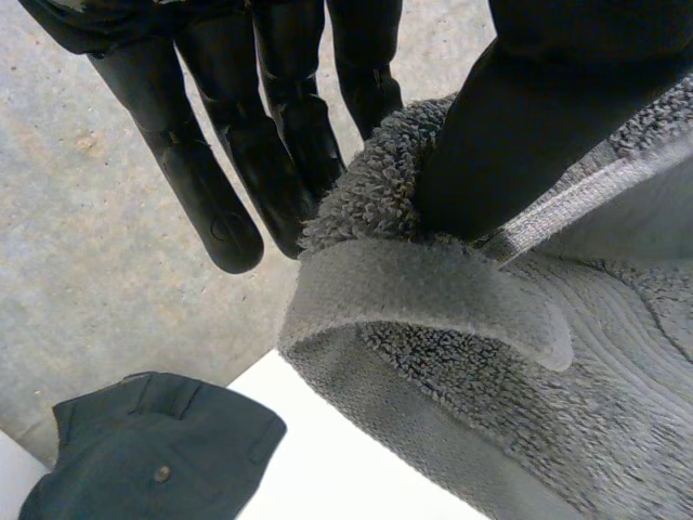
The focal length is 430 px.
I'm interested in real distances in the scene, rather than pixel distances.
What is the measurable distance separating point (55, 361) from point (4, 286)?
12.0 cm

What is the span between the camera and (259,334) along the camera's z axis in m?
0.709

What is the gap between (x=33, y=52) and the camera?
1.764 feet

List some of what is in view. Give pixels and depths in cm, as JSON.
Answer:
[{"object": "dark garment", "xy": [152, 454], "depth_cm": 44.9}]

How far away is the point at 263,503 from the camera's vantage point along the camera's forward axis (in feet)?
1.367

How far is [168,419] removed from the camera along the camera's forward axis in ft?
1.613

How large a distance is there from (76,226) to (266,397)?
0.352m

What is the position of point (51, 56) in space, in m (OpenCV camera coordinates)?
(-0.384, -0.268, 0.546)

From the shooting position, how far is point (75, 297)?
59.1 cm

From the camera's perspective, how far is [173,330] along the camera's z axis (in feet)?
2.137

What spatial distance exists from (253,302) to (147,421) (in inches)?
10.04

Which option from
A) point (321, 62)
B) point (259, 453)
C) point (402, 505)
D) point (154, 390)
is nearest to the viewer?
point (402, 505)

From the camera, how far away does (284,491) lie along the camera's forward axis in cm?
41.4

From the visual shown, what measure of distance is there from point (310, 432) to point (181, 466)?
0.453 feet

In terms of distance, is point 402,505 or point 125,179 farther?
point 125,179

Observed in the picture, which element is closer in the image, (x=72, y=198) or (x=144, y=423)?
(x=144, y=423)

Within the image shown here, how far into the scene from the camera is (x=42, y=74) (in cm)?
54.5

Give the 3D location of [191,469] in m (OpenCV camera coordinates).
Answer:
(-0.164, 0.216, 0.442)
